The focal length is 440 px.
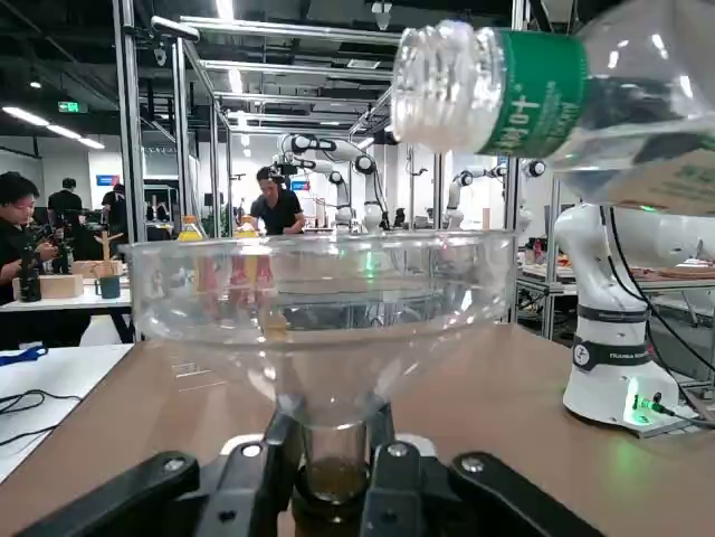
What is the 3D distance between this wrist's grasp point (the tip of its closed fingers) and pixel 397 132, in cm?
14.6

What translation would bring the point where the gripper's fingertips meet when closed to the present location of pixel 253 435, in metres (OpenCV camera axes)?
(-0.170, 0.219, 0.567)

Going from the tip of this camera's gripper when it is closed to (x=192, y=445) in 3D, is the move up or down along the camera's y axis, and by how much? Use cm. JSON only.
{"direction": "down", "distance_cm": 22.9}

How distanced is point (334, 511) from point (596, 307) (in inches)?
29.84

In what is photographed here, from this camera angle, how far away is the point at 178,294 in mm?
105

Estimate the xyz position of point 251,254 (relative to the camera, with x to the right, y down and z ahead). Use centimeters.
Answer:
(-2.5, -0.5, 9.9)

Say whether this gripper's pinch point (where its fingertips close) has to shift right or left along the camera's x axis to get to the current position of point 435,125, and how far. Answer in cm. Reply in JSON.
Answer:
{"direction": "right", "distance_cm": 4.4}

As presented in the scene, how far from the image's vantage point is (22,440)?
0.729m

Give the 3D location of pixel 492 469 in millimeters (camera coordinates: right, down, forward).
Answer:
(31, 45, 100)

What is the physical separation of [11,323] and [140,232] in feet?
3.531

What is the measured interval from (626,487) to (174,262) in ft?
2.326

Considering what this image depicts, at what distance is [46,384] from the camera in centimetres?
96.3

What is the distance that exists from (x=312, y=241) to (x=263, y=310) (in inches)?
0.78

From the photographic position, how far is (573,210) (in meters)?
0.783

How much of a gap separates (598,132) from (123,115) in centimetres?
129.7

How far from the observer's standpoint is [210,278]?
0.102 m

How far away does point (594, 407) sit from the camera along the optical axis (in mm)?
767

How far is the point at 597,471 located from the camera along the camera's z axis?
63.2cm

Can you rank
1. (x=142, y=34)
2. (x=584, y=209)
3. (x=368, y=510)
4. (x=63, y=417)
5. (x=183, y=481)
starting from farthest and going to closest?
(x=142, y=34) → (x=63, y=417) → (x=584, y=209) → (x=183, y=481) → (x=368, y=510)

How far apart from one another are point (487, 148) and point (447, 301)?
128 millimetres

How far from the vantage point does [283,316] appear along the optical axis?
10.0 centimetres

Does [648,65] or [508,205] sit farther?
[508,205]

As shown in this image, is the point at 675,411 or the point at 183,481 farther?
the point at 675,411

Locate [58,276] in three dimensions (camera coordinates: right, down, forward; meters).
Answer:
(-1.351, 0.010, 1.930)

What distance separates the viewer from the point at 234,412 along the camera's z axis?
0.826m

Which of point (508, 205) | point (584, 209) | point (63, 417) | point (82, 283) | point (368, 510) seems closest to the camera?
point (368, 510)

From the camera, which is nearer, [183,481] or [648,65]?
[183,481]
